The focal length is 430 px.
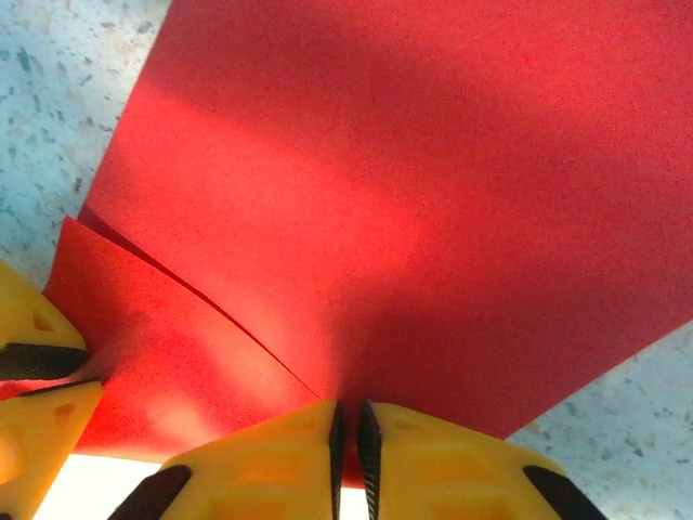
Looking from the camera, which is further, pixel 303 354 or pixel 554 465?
pixel 303 354

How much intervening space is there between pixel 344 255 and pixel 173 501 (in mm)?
50

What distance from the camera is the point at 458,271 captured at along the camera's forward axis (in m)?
0.080

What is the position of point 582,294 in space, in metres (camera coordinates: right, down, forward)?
(0.042, 0.005, 0.075)

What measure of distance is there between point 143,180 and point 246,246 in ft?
0.093

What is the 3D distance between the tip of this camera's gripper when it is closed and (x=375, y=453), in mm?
18

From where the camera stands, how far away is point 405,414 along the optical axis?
0.081 m

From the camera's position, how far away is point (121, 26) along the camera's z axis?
0.288ft

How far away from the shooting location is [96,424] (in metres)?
0.114

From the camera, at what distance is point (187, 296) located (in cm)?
9.7

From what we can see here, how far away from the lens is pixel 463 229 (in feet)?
0.256

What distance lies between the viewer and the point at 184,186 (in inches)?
3.61

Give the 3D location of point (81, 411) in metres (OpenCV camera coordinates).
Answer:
(-0.063, 0.035, 0.099)

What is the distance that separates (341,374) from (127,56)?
0.081 meters

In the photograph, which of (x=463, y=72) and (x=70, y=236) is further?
(x=70, y=236)

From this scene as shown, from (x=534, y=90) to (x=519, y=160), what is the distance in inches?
0.45

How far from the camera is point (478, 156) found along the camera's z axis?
75 mm

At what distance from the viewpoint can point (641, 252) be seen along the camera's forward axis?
0.232 feet

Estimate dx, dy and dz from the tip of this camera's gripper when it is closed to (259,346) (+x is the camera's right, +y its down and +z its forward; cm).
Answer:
(-2.1, -1.6, 0.2)

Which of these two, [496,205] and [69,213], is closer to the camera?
[496,205]

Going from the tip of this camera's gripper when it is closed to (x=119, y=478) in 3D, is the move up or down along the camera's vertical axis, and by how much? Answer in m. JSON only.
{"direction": "down", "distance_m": 0.025}

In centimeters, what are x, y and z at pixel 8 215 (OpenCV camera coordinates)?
(-8.7, -1.3, 10.7)

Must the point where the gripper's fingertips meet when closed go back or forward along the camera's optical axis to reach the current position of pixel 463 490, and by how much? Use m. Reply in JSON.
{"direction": "back", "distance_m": 0.036}

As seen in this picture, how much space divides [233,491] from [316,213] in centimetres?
5.0

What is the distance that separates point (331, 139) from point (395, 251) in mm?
25
